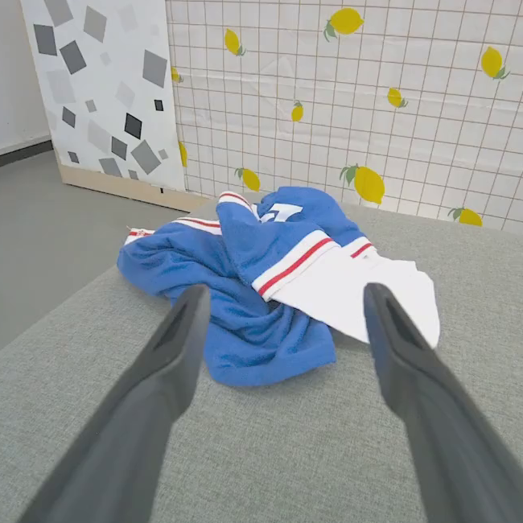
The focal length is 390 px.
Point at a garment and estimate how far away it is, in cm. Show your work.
Position in the image: (303, 233)
Edges: (217, 212), (436, 307)
Size in the image = sqrt((436 - 217)**2 + (307 - 212)**2) = 239 px
Real size ~ 18.6 cm
Depth = focal length * real size / size in the image = 390 * 18.6 / 239 = 30.4 cm
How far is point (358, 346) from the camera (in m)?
0.285
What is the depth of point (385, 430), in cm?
23.2
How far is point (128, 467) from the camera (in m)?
0.064
